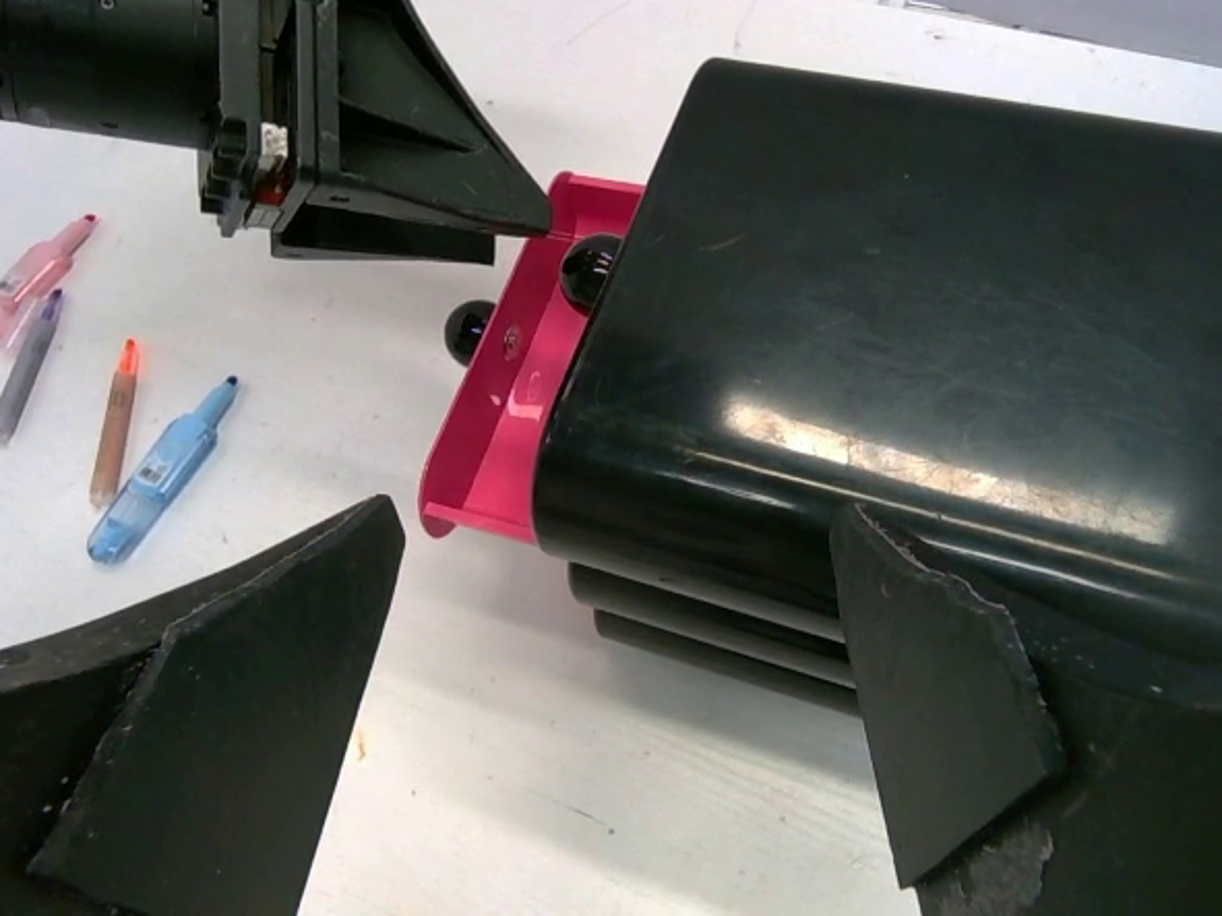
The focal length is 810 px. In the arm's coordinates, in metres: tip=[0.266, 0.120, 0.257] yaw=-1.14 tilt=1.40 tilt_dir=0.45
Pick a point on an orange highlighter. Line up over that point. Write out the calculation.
Orange highlighter: pixel (106, 476)
Where the gripper would land: (690, 732)
Offset right in the image ≈ -0.318 m
Offset up in the image ≈ 0.132 m
Image right, in the arm's axes = (cos(yaw), sin(yaw)) = (cos(-1.14), sin(-1.14)) = (0.418, -0.909)
Image up, in the arm's axes = (-sin(yaw), cos(yaw)) = (0.909, 0.418)
Move = offset right * image right + offset up * image up = -0.318 * (0.418, -0.909) + 0.132 * (0.909, 0.418) = (-0.013, 0.344) m
New position = tip + move = (0.266, 0.120) + (-0.013, 0.344) = (0.253, 0.464) m
Distance to move = sqrt((-0.013)^2 + 0.344^2) = 0.344 m
Lined up already (within 0.02 m)? 0.344 >= 0.02, so no
